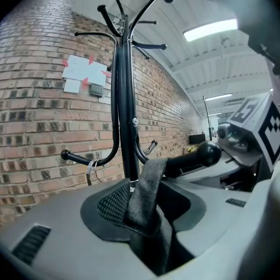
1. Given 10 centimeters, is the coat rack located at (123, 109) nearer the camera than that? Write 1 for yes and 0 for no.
0
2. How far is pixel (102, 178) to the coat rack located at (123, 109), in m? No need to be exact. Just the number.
0.49
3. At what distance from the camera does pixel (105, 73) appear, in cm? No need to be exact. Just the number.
51
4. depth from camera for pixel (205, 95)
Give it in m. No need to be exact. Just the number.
2.56
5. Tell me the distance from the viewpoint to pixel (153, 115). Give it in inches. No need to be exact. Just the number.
36
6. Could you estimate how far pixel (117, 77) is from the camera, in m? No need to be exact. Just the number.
0.15
